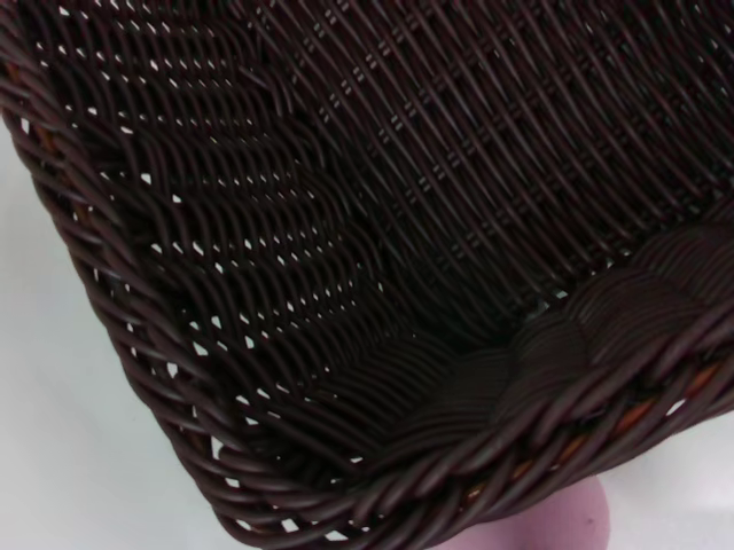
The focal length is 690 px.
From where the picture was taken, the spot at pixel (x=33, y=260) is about 276 mm away.
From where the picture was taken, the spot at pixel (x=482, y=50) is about 221 mm away.
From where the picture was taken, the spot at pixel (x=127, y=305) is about 154 mm away.
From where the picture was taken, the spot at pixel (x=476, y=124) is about 221 mm away.
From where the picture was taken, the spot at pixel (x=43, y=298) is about 276 mm away.
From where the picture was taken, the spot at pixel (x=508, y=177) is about 219 mm away.
